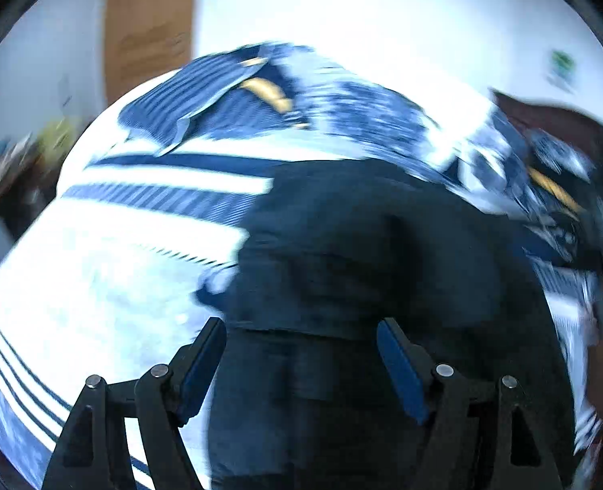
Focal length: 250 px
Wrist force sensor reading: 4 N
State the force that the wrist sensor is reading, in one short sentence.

The wrist sensor is reading a force of 4 N.

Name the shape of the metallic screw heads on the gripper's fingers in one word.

Round

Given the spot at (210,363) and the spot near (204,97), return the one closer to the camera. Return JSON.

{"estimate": "spot at (210,363)"}

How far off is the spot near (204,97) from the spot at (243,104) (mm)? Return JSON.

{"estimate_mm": 121}

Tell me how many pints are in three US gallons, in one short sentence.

Three US gallons contain 24 US pints.

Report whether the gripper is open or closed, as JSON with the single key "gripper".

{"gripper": "open"}

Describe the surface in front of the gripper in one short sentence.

It is a bed with a white and blue patterned sheet.

